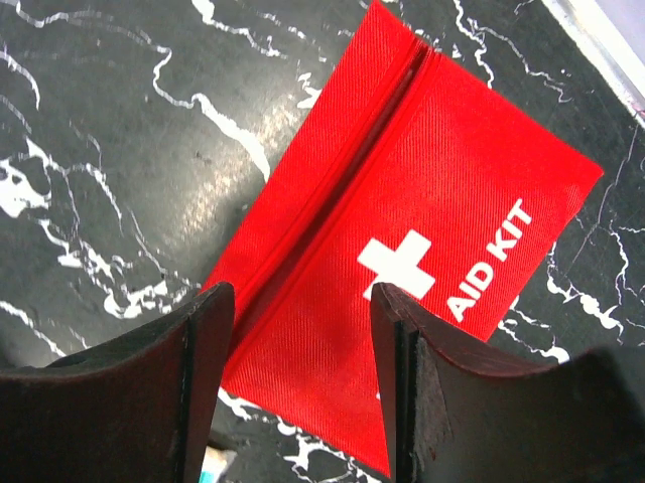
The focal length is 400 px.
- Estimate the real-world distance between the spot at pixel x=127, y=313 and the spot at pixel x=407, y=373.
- 150 millimetres.
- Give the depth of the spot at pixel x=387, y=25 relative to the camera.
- 165 millimetres.
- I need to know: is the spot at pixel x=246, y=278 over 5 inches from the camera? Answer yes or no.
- Yes.
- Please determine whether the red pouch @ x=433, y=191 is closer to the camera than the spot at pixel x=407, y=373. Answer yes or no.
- No.
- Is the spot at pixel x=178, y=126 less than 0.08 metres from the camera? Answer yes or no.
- No.
